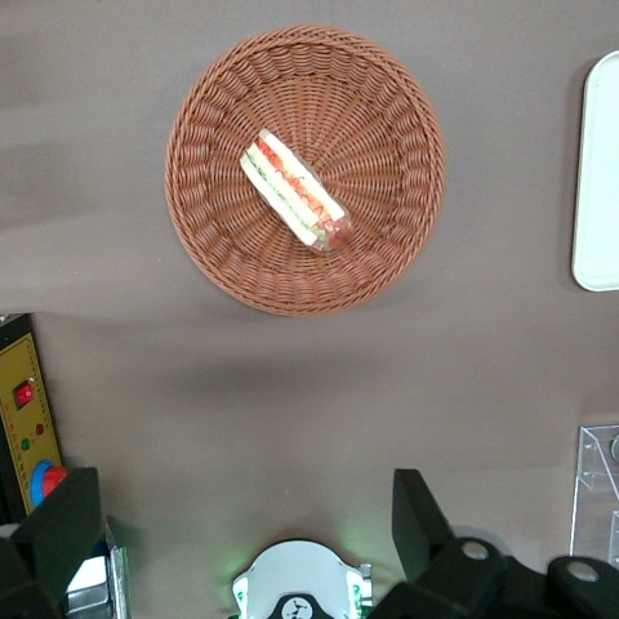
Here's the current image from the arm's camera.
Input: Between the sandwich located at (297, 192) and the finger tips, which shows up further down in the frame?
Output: The finger tips
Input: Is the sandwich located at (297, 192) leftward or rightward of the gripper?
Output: right
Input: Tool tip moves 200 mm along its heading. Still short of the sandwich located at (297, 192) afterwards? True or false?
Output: True
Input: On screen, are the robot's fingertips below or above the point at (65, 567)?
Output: Above
